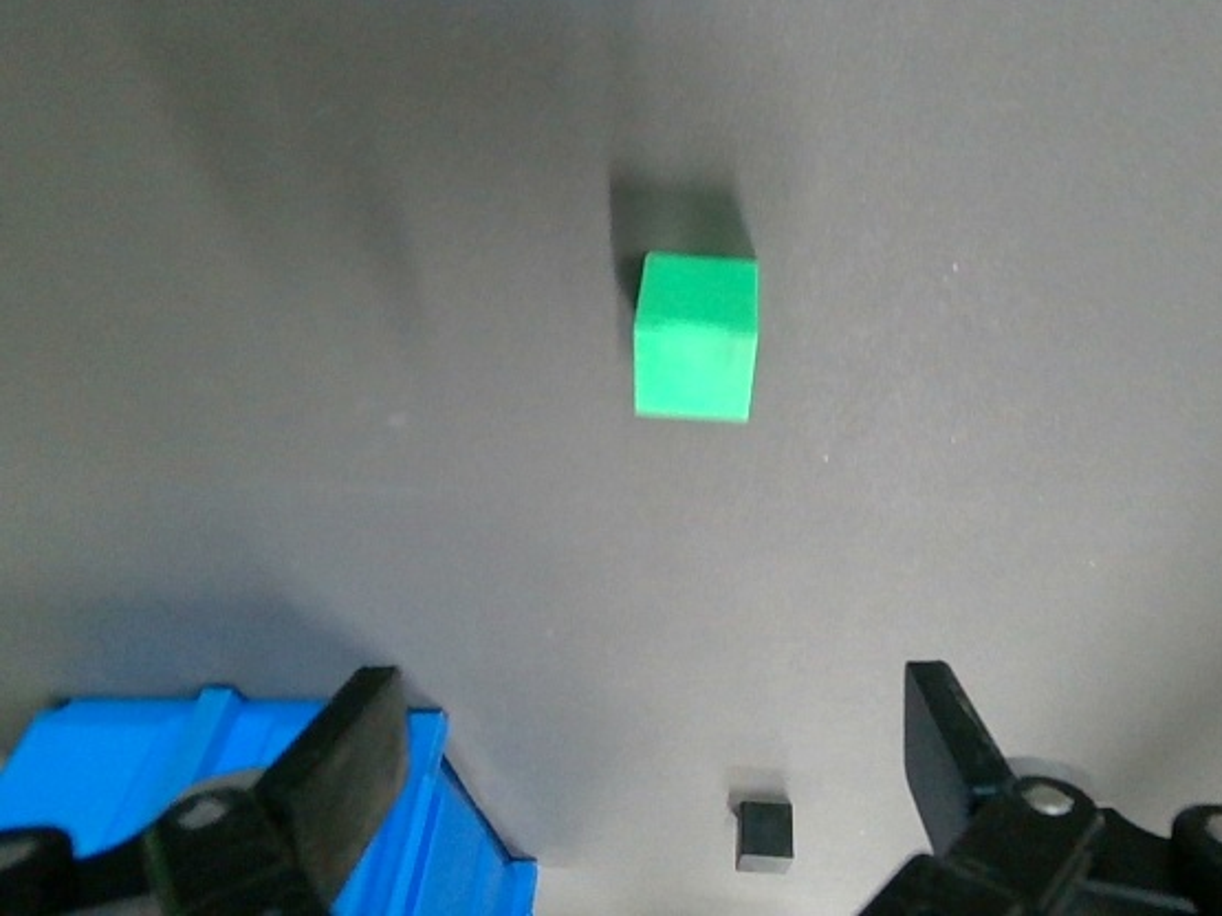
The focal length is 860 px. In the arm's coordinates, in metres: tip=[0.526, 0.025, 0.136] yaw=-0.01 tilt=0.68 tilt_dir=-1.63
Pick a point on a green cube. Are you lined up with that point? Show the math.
Green cube: at (696, 309)
Where the gripper would land if it went straight down: (686, 349)
Offset right in the image ≈ 0.002 m
Offset up in the image ≈ 0.007 m
Image right, in the arm's axes = (cos(yaw), sin(yaw)) = (cos(-0.01), sin(-0.01)) = (1.000, -0.010)
Image up, in the arm's axes = (-sin(yaw), cos(yaw)) = (0.010, 1.000)
Move = offset right · image right + offset up · image up = 0.002 · (1.000, -0.010) + 0.007 · (0.010, 1.000) = (0.002, 0.007) m
Target = tip + move = (0.526, 0.025) + (0.002, 0.007) = (0.528, 0.032) m
Distance to move = √(0.002² + 0.007²) = 0.007 m
Lined up (within 0.02 m)? 0.007 < 0.02, so yes
